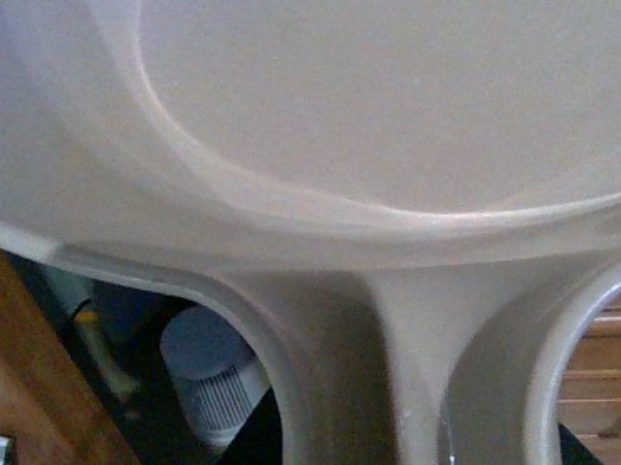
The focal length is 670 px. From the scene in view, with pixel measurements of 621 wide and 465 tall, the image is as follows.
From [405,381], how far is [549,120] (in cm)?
9.6

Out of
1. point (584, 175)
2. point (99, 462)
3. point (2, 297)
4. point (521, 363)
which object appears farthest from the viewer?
point (99, 462)

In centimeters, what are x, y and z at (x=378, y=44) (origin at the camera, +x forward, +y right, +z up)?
(15.9, 1.6, 4.5)

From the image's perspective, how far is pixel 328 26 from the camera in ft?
0.53

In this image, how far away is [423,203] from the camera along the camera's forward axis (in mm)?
152

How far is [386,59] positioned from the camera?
0.16 meters

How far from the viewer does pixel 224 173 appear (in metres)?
0.16

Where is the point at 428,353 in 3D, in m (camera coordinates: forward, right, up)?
(0.077, 0.014, -0.014)

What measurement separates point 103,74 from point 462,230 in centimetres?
10.0

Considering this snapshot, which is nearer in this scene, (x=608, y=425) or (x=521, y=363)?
(x=521, y=363)

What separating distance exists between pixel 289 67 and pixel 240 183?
0.03m

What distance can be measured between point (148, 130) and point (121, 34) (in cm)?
2.8

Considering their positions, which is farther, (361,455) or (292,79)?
(292,79)

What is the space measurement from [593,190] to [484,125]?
2.8cm

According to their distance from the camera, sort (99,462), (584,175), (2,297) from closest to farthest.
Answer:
(584,175)
(2,297)
(99,462)

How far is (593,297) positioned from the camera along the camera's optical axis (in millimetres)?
70

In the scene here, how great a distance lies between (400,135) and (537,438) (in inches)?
3.89

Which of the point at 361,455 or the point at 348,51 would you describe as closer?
the point at 361,455

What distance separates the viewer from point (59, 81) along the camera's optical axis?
17.1 cm

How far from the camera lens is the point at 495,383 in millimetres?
72

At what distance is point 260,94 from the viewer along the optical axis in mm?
166

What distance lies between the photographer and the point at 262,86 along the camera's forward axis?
0.17 meters

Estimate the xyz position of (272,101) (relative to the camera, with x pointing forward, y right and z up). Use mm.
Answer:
(165, -9, 32)
